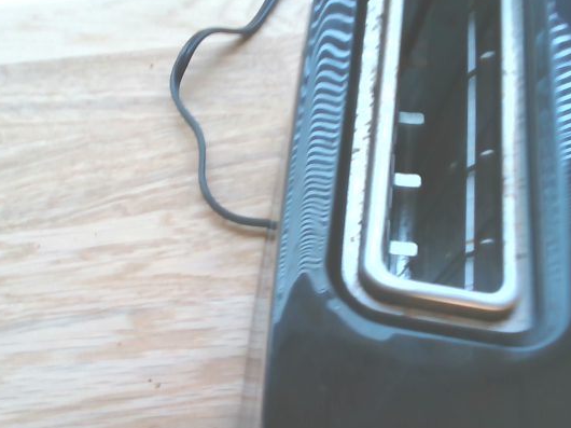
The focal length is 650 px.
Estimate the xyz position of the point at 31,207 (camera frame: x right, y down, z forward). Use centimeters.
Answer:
(-11.8, -0.3, 30.2)

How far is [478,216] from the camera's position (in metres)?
0.175

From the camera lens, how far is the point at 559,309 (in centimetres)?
14.8

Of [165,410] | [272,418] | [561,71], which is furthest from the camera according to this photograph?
[165,410]

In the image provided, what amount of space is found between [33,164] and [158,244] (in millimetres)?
74

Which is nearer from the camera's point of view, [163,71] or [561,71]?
[561,71]

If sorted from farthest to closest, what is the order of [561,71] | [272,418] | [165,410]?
[165,410] > [561,71] > [272,418]

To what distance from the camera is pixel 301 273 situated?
145 millimetres

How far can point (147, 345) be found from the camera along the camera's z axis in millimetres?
279

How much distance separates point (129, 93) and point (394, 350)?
239 mm

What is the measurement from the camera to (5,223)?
29.7 centimetres

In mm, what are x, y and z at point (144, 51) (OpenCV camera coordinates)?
(-75, -86, 347)

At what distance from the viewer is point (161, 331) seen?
28.2 cm

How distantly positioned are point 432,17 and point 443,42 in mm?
10

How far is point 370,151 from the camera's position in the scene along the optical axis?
0.164 m

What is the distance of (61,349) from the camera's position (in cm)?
27.5

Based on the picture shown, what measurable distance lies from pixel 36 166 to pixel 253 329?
0.429ft

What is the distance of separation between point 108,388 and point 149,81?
0.158 m

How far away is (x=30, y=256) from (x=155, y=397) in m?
0.086

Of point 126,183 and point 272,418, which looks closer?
point 272,418

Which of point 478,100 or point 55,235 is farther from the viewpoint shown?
point 55,235

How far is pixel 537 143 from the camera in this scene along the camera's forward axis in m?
0.170

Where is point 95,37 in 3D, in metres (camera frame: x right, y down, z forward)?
(-0.101, -0.094, 0.348)
